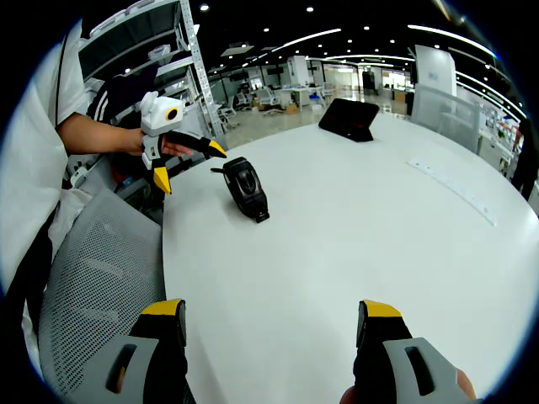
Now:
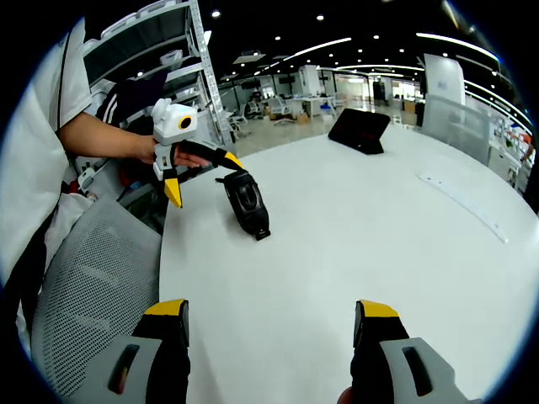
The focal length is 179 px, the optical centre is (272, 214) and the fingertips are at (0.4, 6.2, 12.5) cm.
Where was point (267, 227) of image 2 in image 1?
[266, 210]
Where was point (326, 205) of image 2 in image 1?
[320, 189]
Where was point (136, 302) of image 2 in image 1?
[142, 291]
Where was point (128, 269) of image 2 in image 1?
[132, 260]
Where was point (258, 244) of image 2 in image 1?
[258, 228]
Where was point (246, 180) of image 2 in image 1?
[245, 166]
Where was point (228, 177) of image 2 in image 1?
[227, 165]
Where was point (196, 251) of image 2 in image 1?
[198, 237]
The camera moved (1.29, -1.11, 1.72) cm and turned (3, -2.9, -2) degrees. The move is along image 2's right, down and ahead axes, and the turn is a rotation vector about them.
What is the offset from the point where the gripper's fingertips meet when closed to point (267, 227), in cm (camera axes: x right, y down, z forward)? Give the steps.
Same point in image 1: (266, 210)
Lens distortion: small
Without the rotation = (266, 210) rotated by (-3, 2.9, 2) degrees = (275, 219)
Disparity in x = 275 − 267 = 8 px, too small to triangulate
Depth by eye ≈ 27.9 cm
Right of the camera ≈ -0.8 cm
Down from the camera ≈ 2.2 cm
Offset = (right, down, depth) − fingertips = (-0.8, 2.2, 27.9) − (0.4, 6.2, 12.5) = (-1.2, -4.0, 15.4) cm
Between the fingers? no
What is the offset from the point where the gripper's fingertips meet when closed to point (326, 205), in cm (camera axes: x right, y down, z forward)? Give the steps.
Same point in image 1: (320, 189)
Lens distortion: small
Without the rotation = (320, 189) rotated by (-3, 2.9, 2) degrees = (330, 200)
Disparity in y = 200 − 205 = -5 px, too small to triangulate
Depth by eye ≈ 30.5 cm
Right of the camera ≈ 9.6 cm
Down from the camera ≈ -1.5 cm
Offset = (right, down, depth) − fingertips = (9.6, -1.5, 30.5) − (0.4, 6.2, 12.5) = (9.2, -7.7, 18.0) cm
Between the fingers? no
